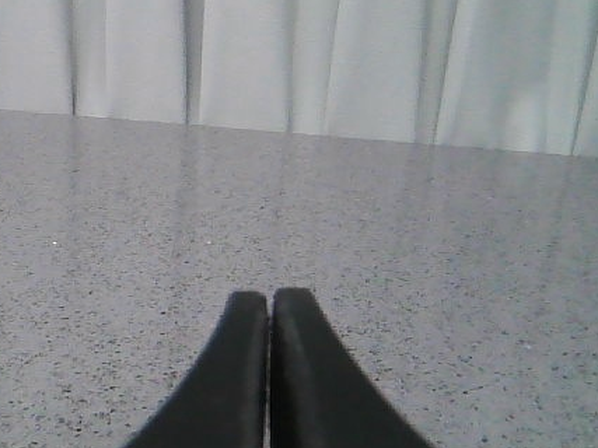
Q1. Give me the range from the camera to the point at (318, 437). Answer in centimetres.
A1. About 7.7 centimetres.

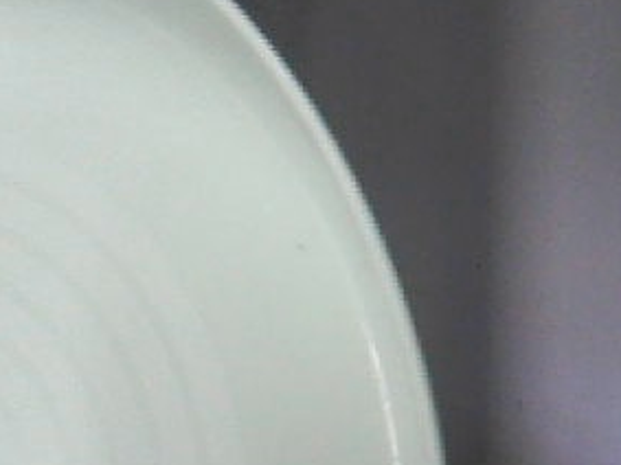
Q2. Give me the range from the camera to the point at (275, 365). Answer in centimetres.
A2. About 14.6 centimetres.

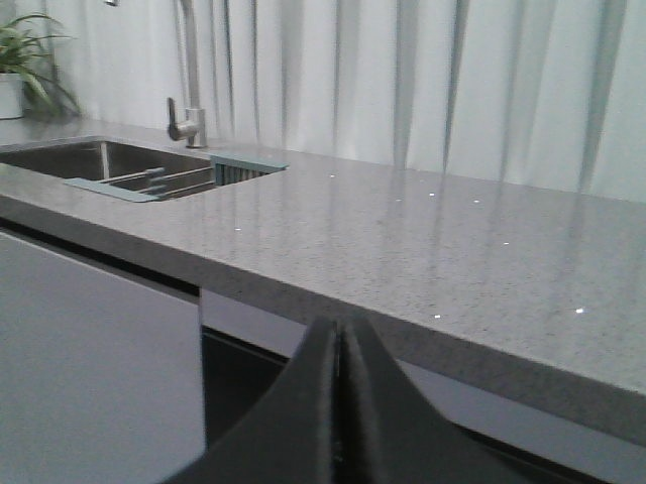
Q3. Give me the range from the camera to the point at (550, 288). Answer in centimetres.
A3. About 51.3 centimetres.

